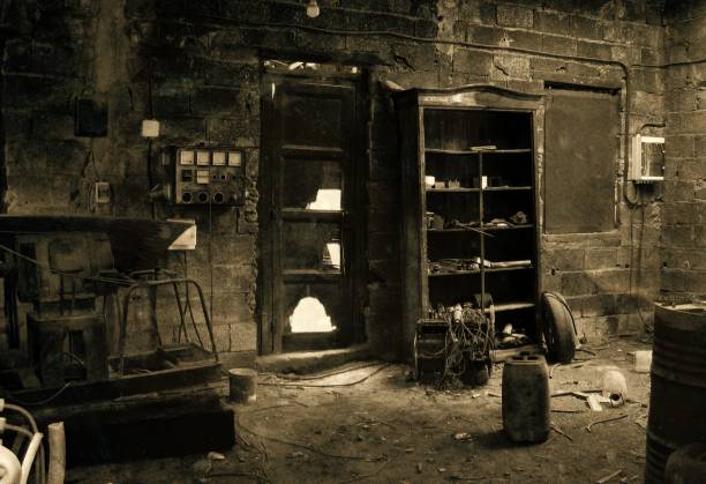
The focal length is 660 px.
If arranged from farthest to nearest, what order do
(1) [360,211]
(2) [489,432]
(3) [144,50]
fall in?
(1) [360,211], (3) [144,50], (2) [489,432]

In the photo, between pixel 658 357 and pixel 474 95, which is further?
pixel 474 95

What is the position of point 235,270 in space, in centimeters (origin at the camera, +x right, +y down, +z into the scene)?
(-85, 21, 477)

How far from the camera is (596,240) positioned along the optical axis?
19.8 ft

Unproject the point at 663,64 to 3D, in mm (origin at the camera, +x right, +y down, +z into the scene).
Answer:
(2986, -1706, 6312)

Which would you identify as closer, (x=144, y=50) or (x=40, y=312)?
(x=40, y=312)

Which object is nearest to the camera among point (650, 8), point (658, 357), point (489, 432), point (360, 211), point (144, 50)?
point (658, 357)

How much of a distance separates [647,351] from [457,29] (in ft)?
9.87

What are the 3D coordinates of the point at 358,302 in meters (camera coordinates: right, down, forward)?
(0.04, 0.48, 5.24)

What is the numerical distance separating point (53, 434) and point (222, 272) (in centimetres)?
225

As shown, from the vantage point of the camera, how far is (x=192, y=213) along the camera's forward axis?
182 inches

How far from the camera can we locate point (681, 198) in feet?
20.6

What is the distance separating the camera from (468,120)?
545cm

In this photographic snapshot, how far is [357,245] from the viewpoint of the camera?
5.24m

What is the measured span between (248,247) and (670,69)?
4430 millimetres

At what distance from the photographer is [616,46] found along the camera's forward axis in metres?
6.11

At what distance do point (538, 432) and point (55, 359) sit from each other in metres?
2.53

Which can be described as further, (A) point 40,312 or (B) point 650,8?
(B) point 650,8

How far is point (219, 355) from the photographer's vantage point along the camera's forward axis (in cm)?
471

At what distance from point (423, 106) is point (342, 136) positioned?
697mm

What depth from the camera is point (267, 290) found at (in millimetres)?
4977

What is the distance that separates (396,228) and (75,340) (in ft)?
8.23

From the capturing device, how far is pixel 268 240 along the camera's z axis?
4.97 m
